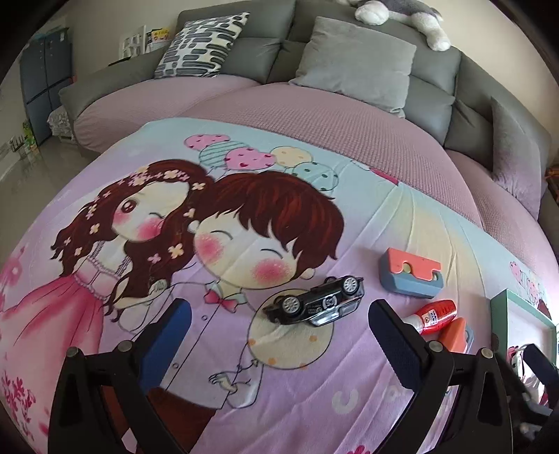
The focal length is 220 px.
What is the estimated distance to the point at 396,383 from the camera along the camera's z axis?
0.402 feet

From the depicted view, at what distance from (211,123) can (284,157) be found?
0.575ft

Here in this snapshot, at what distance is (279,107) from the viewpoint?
421 millimetres

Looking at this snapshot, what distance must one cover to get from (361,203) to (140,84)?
3.525 ft

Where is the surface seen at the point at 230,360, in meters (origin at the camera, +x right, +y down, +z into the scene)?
(-0.033, 0.082, 0.128)

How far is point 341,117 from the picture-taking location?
42.1cm

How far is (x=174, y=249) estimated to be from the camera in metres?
0.170

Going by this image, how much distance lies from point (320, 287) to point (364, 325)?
0.177 ft

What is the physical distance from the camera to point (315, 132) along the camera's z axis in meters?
0.358

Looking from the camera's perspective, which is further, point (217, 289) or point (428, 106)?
point (428, 106)

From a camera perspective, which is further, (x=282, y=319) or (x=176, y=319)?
(x=282, y=319)

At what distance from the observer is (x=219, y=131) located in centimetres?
30.5

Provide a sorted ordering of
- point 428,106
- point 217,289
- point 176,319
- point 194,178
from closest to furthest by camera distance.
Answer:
1. point 176,319
2. point 217,289
3. point 194,178
4. point 428,106

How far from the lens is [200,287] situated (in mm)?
157

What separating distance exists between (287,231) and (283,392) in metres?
0.134

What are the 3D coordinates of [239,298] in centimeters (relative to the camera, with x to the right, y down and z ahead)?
(-2.9, 4.4, 15.7)

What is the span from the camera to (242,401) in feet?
0.362

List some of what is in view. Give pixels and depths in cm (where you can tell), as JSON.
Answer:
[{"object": "cartoon-print blanket", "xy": [104, 346]}, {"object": "black toy car", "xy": [314, 304], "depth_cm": 13.1}]
